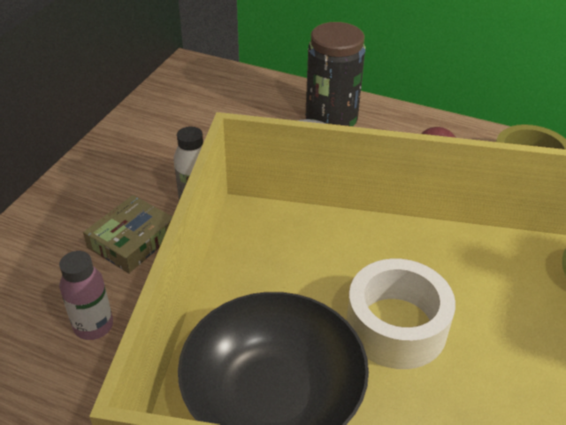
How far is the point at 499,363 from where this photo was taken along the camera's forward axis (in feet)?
2.24

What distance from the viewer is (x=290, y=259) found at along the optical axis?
0.78m

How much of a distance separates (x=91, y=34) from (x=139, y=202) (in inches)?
10.07

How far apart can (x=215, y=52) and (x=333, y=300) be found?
2163mm

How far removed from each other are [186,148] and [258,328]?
0.23 meters

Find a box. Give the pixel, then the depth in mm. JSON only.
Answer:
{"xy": [128, 233], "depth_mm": 777}

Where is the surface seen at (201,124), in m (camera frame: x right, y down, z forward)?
(-0.118, -0.127, 0.980)

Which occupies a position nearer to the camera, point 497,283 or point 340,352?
point 340,352

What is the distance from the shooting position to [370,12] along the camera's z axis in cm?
124.4

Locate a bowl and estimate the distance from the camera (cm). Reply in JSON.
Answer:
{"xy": [273, 363], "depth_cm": 67.5}

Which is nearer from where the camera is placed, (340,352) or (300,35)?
(340,352)

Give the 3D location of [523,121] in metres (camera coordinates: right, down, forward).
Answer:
(0.447, -0.168, 1.260)

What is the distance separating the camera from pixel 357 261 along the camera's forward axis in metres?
0.78

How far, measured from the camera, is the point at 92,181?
88.4 cm

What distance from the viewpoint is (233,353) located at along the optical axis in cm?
67.7

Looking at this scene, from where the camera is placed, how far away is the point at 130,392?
0.56 metres

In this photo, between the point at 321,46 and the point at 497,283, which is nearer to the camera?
the point at 497,283

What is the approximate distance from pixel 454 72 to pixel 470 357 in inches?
27.78

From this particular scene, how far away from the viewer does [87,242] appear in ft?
2.58
